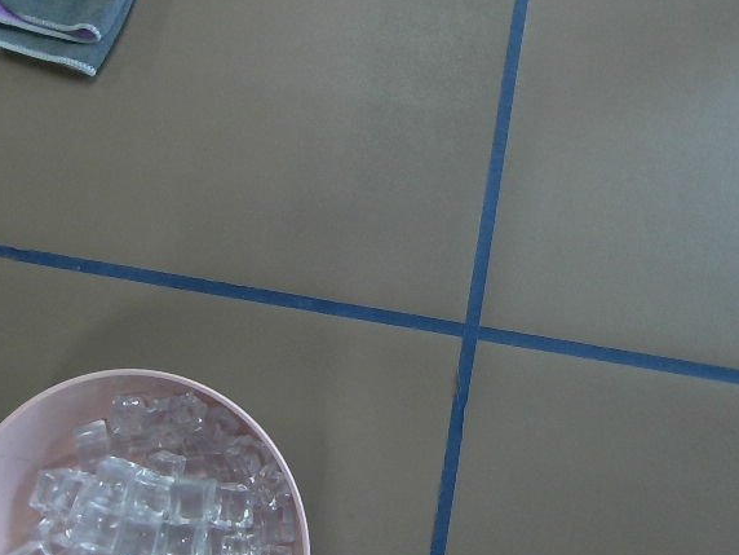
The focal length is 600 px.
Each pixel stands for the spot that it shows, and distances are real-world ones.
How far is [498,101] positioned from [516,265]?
0.13 metres

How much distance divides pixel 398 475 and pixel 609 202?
250mm

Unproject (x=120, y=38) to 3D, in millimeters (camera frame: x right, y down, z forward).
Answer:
(-194, -186, 460)

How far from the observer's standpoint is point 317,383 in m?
0.43

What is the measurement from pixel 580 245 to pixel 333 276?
182 mm

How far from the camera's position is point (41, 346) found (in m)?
0.43

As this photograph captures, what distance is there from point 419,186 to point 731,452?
0.943 ft

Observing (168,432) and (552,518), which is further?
(552,518)

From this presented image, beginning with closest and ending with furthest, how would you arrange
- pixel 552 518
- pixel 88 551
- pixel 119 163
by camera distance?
1. pixel 88 551
2. pixel 552 518
3. pixel 119 163

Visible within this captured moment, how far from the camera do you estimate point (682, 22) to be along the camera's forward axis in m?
0.46

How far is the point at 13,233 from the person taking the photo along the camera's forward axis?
1.443 feet

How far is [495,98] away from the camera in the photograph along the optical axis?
453 mm

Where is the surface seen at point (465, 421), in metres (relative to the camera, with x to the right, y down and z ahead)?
(0.068, 0.101, 0.423)

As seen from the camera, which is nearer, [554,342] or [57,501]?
[57,501]

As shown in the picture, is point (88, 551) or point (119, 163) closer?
point (88, 551)

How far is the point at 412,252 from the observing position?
0.44 metres

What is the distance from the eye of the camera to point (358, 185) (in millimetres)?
445

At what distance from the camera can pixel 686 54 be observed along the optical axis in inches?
18.02

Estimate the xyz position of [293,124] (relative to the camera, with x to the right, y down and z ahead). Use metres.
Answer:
(-0.057, -0.116, 0.451)

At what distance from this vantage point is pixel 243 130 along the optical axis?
0.45 meters

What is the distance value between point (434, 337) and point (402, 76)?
7.82 inches

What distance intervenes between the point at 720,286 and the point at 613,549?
0.657 feet

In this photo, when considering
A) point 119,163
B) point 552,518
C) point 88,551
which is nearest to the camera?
point 88,551
